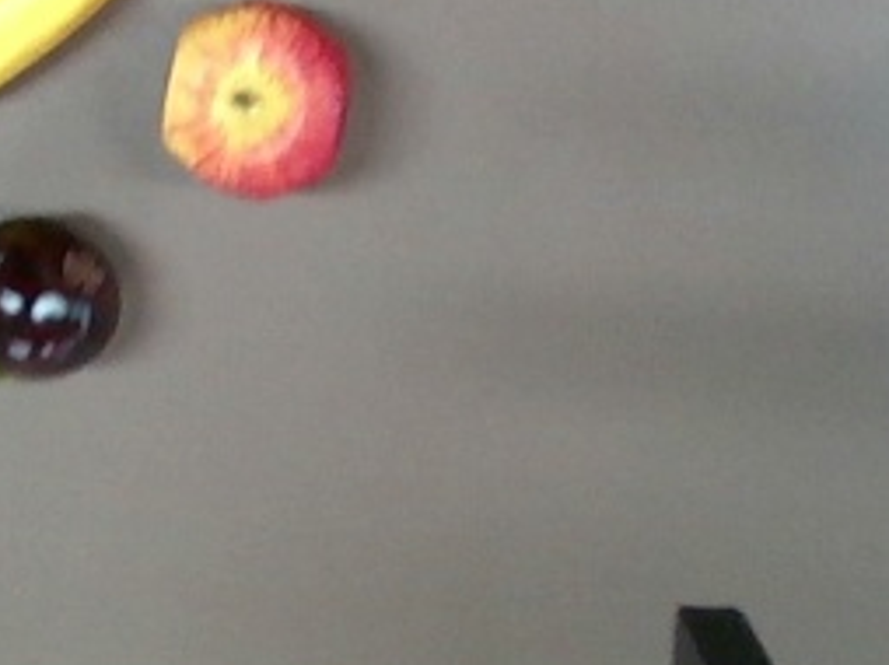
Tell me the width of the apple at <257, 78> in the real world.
Around 0.062 m
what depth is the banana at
Around 0.484 m
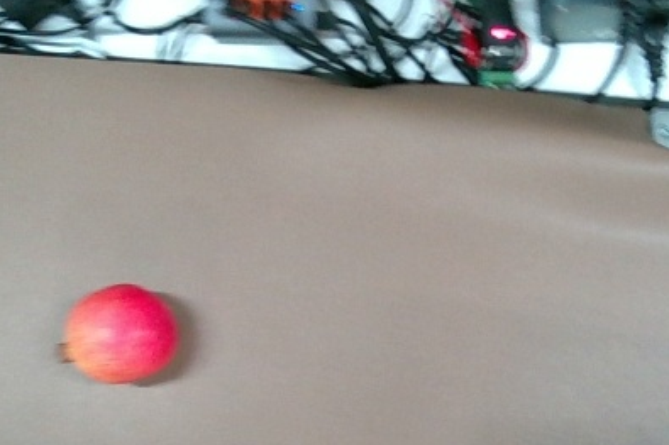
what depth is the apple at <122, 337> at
Around 0.466 m
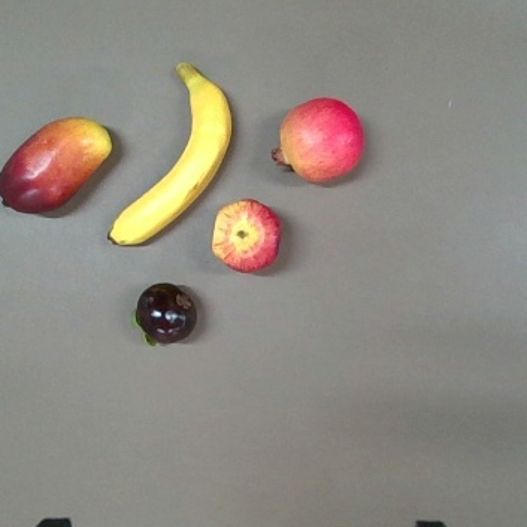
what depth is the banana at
Around 0.557 m
